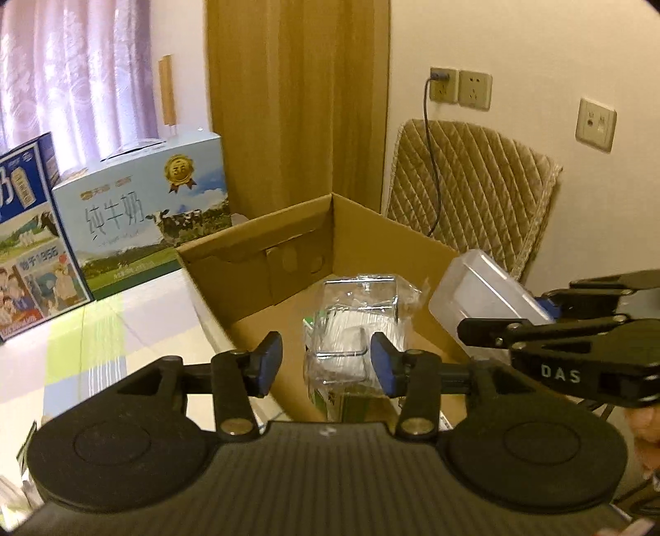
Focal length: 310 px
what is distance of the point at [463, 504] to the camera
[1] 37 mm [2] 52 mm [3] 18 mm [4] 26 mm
[1] 37 mm
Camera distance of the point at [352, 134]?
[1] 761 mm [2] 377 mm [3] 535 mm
[1] 761 mm
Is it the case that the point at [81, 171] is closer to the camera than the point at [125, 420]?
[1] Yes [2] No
[2] No
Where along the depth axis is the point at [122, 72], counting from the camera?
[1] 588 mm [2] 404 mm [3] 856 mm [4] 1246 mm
[3] 856 mm
